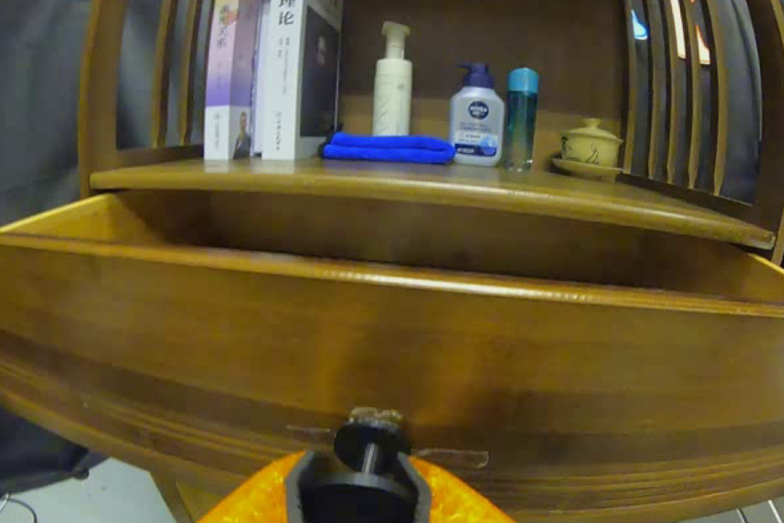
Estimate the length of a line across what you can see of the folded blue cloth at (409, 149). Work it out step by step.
True size ≈ 13.4 cm
Edge pixels: (324, 146), (456, 151)
Size in the image = √((456 − 324)² + (151 − 146)²) = 132 px
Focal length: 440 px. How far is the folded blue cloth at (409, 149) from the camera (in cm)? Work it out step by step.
Depth = focal length × true size ÷ size in the image = 440 × 13.4 ÷ 132 = 44.7 cm
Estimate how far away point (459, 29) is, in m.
0.495
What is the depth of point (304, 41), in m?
0.369
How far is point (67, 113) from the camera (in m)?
0.650
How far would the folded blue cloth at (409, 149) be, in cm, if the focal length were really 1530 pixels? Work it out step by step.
Depth = focal length × true size ÷ size in the image = 1530 × 13.4 ÷ 132 = 155.3 cm
